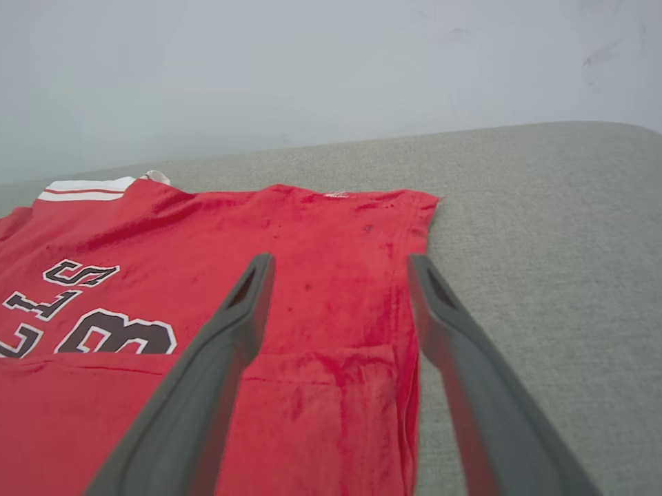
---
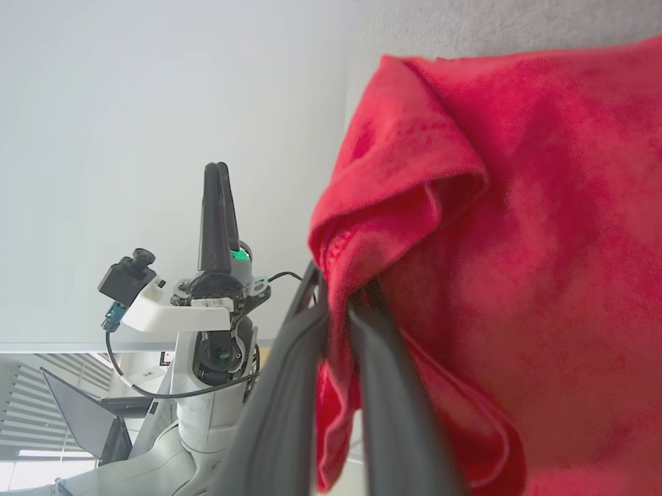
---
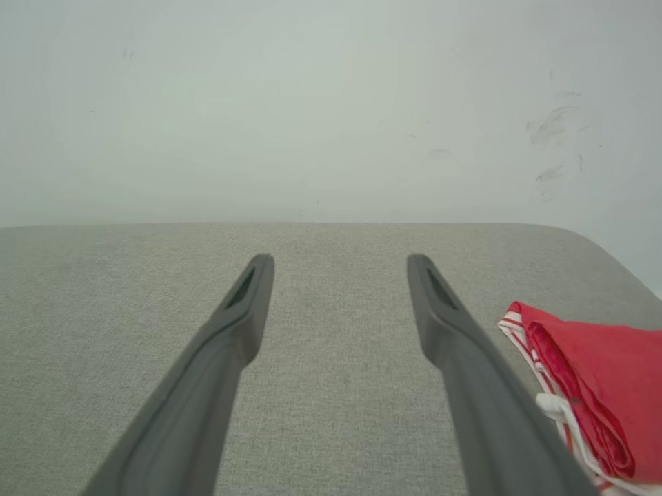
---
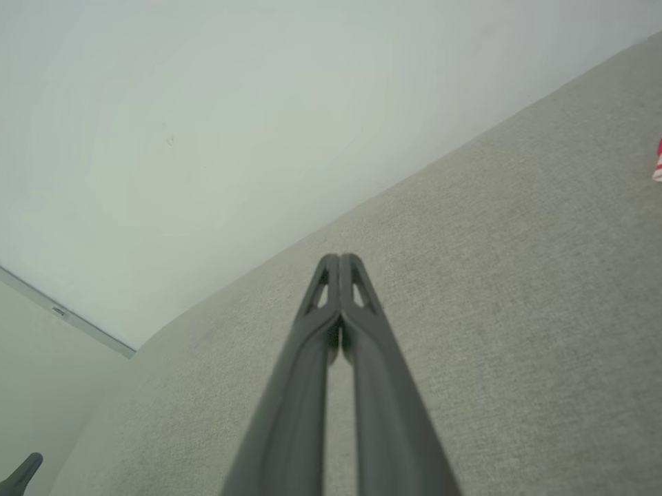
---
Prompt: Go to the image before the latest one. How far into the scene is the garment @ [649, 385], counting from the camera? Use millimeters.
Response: That's 224 millimetres.

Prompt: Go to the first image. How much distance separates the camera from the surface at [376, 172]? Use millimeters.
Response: Depth: 331 millimetres.

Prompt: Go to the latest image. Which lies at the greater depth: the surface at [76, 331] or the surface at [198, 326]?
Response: I think the surface at [76, 331].

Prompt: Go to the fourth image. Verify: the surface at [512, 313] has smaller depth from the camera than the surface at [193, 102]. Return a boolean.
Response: true

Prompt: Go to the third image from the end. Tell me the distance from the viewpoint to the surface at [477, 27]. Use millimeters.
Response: 211 millimetres or so.

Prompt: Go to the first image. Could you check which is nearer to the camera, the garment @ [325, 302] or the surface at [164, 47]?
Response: The garment @ [325, 302] is closest.

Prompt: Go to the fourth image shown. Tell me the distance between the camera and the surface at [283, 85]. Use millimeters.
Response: Its depth is about 578 millimetres.

